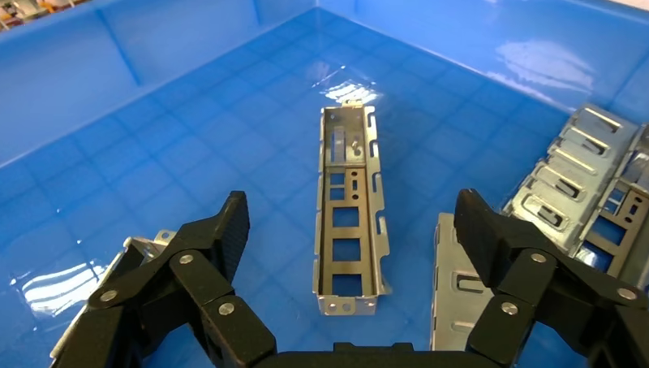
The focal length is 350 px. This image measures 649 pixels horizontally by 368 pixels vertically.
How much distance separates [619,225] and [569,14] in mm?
134

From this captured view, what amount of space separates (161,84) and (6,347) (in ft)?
0.658

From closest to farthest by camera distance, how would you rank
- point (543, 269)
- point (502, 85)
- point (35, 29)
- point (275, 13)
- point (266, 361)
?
1. point (266, 361)
2. point (543, 269)
3. point (35, 29)
4. point (502, 85)
5. point (275, 13)

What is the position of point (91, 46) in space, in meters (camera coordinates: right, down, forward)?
(-0.160, -0.094, 0.244)

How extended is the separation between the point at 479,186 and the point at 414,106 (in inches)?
3.18

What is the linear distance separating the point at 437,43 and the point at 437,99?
0.205 feet

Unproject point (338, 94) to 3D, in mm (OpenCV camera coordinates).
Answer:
(11, -69, 273)

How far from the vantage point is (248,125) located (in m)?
0.257

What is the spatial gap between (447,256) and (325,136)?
4.17 inches

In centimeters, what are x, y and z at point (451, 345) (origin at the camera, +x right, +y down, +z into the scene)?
(5.3, 6.7, 14.5)

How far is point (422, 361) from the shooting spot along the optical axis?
0.068 metres

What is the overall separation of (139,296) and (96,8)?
8.85 inches

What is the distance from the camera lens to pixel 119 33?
0.251 m

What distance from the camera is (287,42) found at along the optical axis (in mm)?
322

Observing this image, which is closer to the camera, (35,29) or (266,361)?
(266,361)

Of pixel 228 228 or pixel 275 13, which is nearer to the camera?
pixel 228 228

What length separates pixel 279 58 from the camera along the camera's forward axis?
1.004 ft

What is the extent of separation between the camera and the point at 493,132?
24.0 cm

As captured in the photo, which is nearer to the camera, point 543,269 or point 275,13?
point 543,269

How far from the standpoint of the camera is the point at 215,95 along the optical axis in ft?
0.919

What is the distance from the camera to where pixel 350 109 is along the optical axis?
0.759 ft

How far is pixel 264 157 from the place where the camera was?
238 millimetres

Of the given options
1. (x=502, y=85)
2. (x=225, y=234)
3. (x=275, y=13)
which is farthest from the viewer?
(x=275, y=13)
